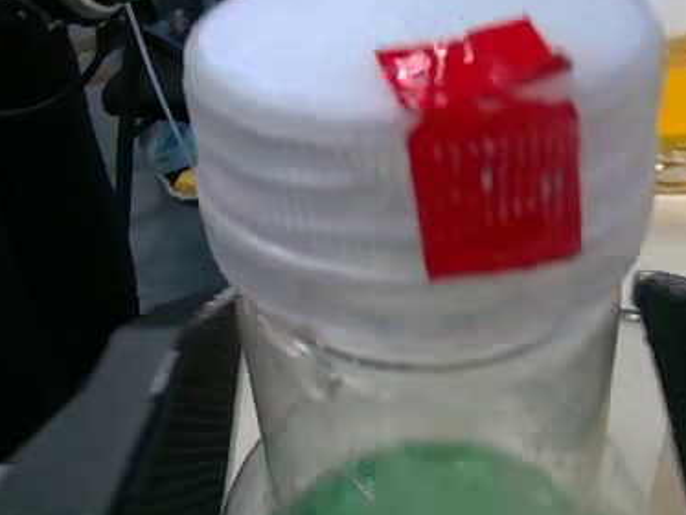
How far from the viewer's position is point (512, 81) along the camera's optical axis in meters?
0.059

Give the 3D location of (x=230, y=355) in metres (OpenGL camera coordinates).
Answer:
(-0.013, -0.012, -0.087)

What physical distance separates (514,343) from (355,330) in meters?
0.015

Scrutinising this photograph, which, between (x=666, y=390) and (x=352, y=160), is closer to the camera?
(x=352, y=160)

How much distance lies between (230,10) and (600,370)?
0.184 ft

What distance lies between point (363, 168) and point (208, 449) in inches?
1.40

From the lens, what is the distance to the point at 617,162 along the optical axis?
6.3cm

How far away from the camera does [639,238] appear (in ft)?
0.224

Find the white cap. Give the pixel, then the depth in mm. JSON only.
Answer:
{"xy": [422, 137], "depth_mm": 58}

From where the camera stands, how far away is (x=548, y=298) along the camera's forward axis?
6.6 centimetres

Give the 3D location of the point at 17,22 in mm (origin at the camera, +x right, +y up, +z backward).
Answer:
(-166, 120, -375)

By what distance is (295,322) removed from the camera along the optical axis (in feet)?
0.235

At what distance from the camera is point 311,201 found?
0.202 ft

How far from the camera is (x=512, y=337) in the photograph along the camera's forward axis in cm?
6.8

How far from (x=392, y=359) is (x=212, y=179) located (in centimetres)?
2.4

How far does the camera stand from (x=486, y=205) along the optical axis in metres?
0.060
